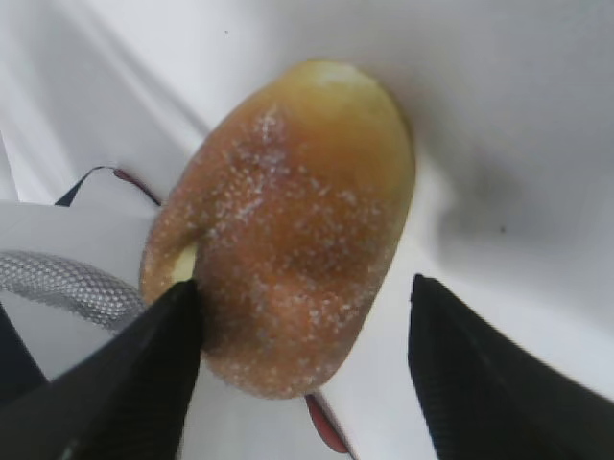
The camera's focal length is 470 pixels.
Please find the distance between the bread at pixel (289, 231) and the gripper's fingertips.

2.9 centimeters

